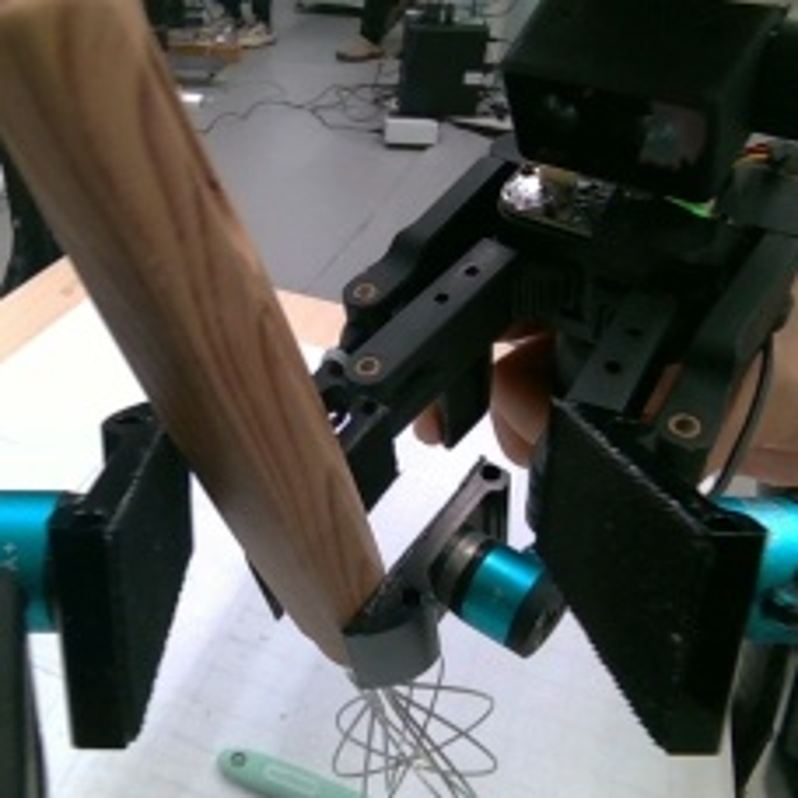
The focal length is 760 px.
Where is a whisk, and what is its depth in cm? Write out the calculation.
Position in the image: (390, 754)
Endpoints: (339, 730), (482, 742)
Apparent size = √((482 - 339)² + (742 - 730)²) = 144 px
Physical size ≈ 6.6 cm
Depth = focal length × physical size / apparent size = 760 × 6.6 / 144 = 34.8 cm
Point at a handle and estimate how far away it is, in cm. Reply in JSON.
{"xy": [264, 481], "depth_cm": 10.2}
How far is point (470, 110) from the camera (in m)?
2.94
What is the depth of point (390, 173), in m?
2.56
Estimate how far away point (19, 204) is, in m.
1.38
